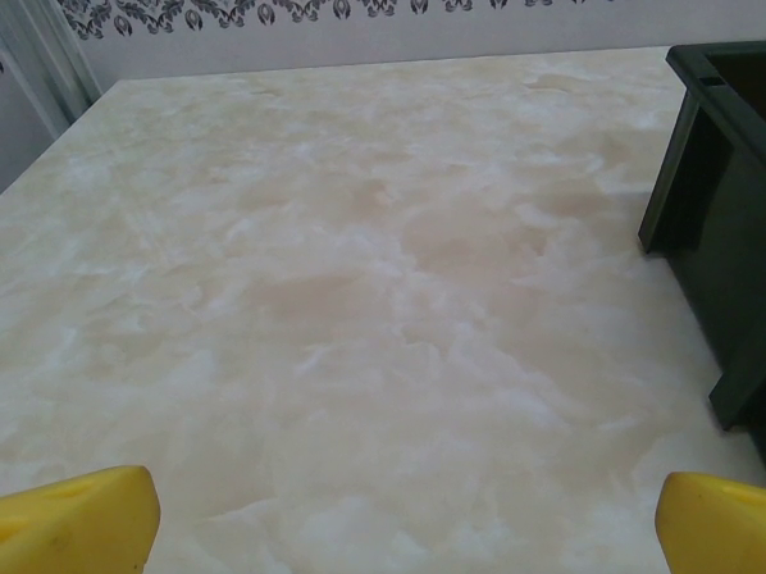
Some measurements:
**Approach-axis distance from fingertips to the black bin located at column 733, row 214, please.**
About 9.9 centimeters.

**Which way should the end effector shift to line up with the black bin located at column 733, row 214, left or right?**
Right.

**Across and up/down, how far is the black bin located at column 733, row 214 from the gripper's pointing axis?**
11.2 centimeters to the right, 2.7 centimeters up.

